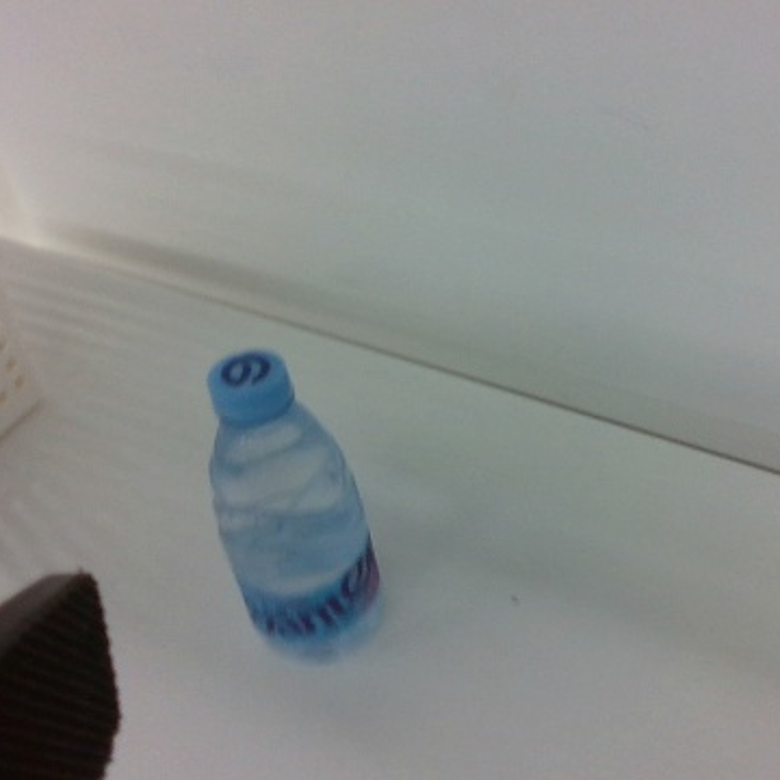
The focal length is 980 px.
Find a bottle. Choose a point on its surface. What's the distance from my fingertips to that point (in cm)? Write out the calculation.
Where the fingertips would meet: pixel (502, 659), depth: about 11.9 cm
Bottle: pixel (287, 499), depth: about 42.0 cm
Forward = object depth - fingertip depth = 42.0 - 11.9 = 30.1 cm
Right of the fingertips: about -7.4 cm
Down from the fingertips: about 1.3 cm
Distance = sqrt(forward^2 + right^2 + down^2) = sqrt(30.1^2 + (-7.4)^2 + 1.3^2) = 31.0 cm
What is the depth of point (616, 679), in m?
0.467
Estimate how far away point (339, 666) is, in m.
0.479
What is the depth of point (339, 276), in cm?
69.0
